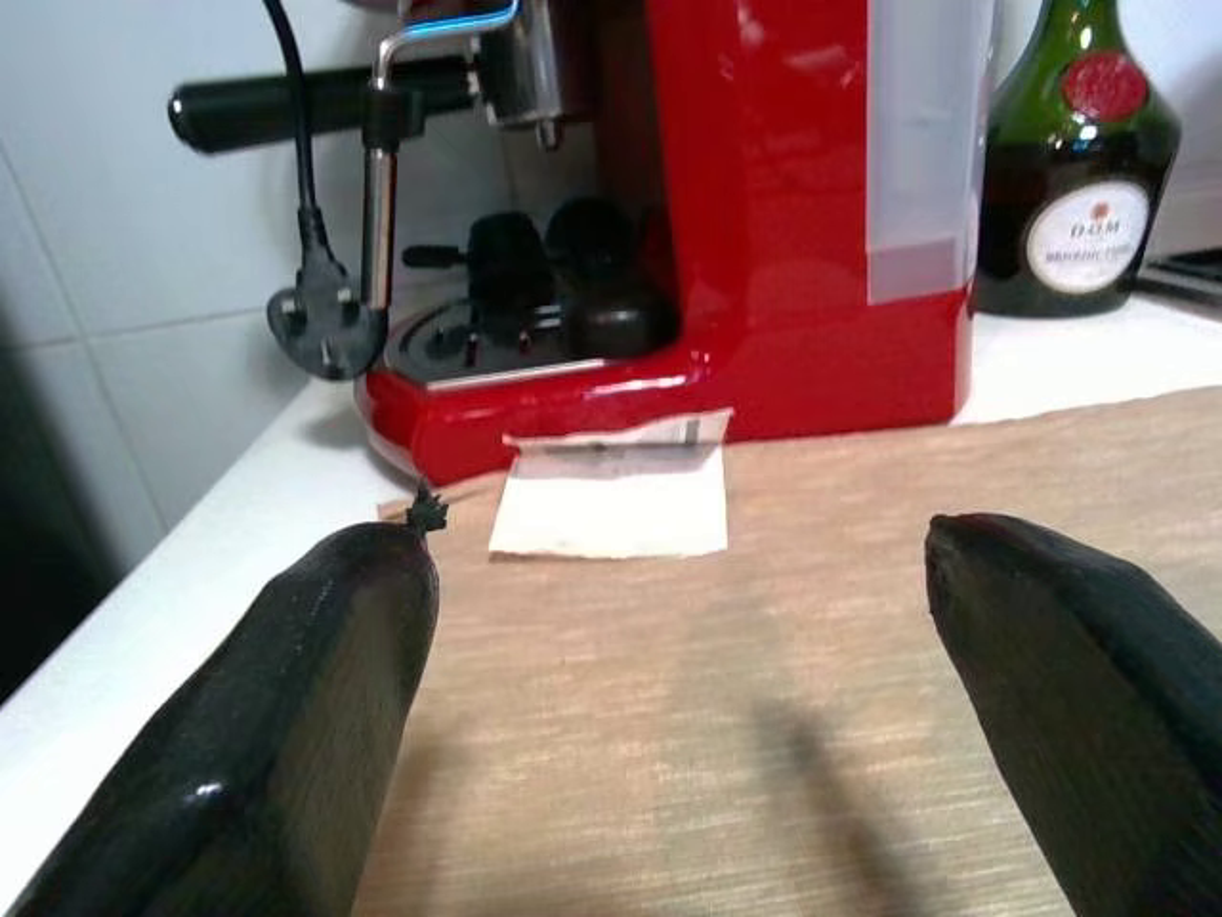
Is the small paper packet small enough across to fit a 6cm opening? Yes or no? no
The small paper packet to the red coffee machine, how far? 11.7cm
